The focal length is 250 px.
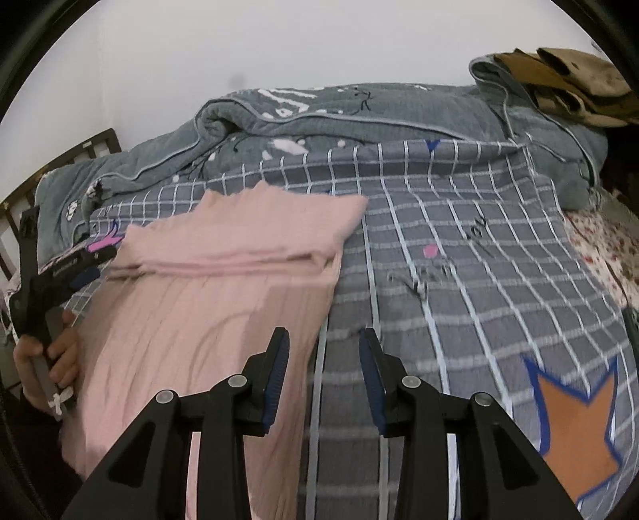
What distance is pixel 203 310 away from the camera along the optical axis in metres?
0.214

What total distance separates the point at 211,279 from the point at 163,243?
12.9 centimetres

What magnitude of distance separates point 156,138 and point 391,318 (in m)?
0.820

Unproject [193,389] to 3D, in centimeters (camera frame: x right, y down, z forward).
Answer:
(-9.6, 8.5, 14.8)

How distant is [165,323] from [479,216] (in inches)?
15.65

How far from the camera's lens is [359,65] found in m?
0.557

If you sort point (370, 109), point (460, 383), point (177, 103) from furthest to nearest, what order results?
point (177, 103), point (370, 109), point (460, 383)

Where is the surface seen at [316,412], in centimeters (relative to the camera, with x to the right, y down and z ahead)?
(-0.5, 8.8, 13.8)

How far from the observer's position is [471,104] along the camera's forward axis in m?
0.353

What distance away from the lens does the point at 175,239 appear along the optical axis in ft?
1.006

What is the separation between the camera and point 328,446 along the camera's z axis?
121mm

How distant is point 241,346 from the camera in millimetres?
178

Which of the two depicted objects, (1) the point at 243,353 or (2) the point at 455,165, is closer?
(1) the point at 243,353

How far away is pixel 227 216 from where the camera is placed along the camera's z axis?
362 millimetres

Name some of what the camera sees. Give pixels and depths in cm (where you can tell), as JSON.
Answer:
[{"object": "orange star", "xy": [575, 424]}, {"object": "bedspread", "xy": [479, 280], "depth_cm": 20.4}, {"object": "sweater", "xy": [224, 288], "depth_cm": 23.7}, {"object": "brown patterned cloth", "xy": [567, 80]}]

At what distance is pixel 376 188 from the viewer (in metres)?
0.383

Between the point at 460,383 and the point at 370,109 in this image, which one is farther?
the point at 370,109

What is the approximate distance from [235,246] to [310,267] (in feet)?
0.312
